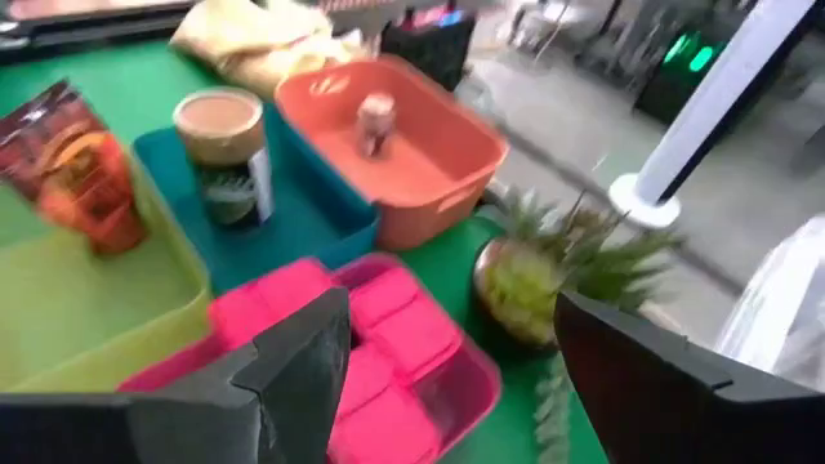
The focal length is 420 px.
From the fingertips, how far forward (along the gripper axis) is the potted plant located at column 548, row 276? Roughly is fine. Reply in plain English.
For the fingertips to be even with the potted plant located at column 548, row 276, the arm must advance 171 mm.
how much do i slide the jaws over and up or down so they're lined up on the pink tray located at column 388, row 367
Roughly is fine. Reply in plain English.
To point right at the pink tray located at column 388, row 367, I need to shift 27 mm to the left and 88 mm down.
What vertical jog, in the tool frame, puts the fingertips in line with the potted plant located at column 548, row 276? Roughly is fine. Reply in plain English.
The TCP, moving up or down in the gripper frame to center on the potted plant located at column 548, row 276, needs to go 76 mm down.
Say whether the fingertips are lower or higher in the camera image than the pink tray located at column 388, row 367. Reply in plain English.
In the camera image, the fingertips appear higher than the pink tray located at column 388, row 367.
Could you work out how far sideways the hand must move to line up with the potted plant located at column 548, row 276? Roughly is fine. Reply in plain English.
The side offset from the fingertips to the potted plant located at column 548, row 276 works out to 80 mm to the right.
